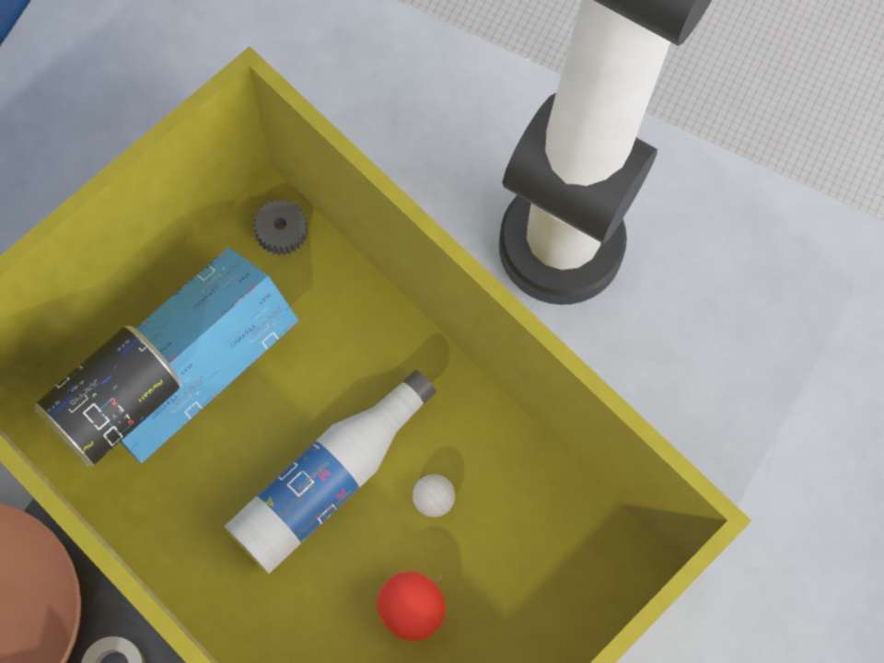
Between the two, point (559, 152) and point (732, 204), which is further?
point (732, 204)

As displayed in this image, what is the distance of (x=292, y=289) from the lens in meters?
1.534

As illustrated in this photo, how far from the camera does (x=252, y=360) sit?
1468 millimetres

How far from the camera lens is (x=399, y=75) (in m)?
1.612

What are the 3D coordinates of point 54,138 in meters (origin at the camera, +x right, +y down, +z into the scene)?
(-0.397, -0.198, 1.584)

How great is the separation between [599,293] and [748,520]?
0.355 m

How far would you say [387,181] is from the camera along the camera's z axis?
1.335 metres

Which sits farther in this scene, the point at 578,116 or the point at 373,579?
the point at 373,579

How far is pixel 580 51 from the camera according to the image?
3.858 ft

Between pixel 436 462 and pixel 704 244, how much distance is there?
354 mm

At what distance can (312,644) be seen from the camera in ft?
4.678

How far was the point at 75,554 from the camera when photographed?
4.761 feet

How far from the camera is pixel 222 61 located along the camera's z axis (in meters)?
1.614

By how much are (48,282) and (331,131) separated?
0.290 meters

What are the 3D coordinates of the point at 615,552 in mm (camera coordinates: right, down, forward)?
(164, 208, 1457)

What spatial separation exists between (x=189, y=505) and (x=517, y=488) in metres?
0.313

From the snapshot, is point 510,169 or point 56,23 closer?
point 510,169
